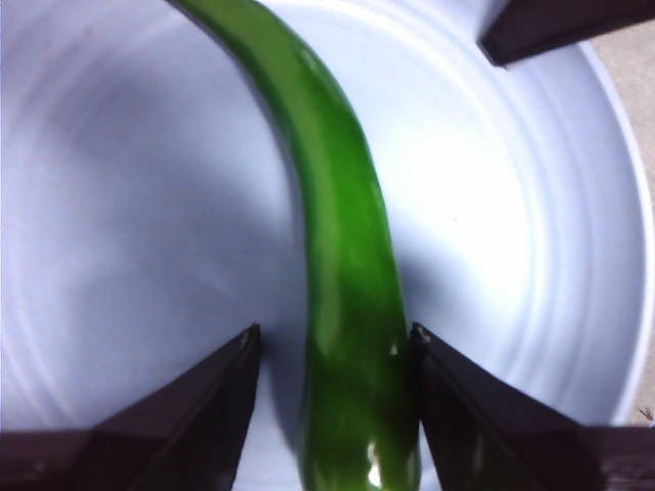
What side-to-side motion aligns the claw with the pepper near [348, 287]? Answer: My estimate is 3mm right.
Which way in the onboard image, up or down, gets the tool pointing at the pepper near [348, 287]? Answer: Up, in its own frame.
